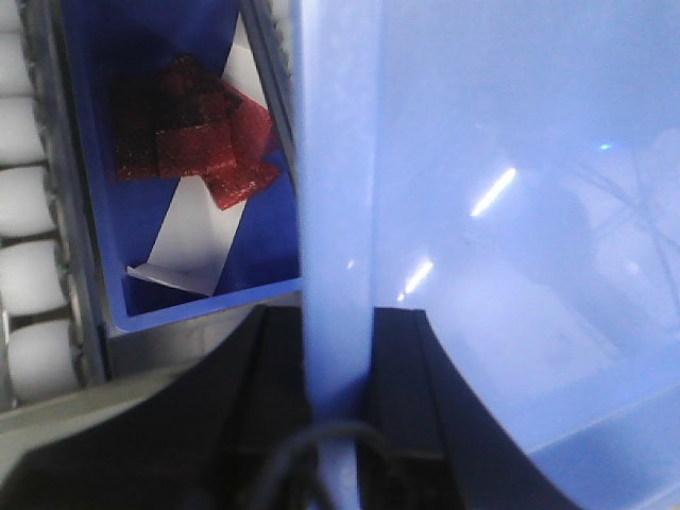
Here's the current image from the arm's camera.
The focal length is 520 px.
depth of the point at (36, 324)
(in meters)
0.229 m
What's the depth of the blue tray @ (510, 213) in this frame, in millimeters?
187 mm
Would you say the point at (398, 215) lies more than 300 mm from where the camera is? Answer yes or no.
no
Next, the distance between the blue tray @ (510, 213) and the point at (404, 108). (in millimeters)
58 mm
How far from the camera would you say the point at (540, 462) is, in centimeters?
21.1 cm
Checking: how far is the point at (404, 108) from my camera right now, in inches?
6.4 in
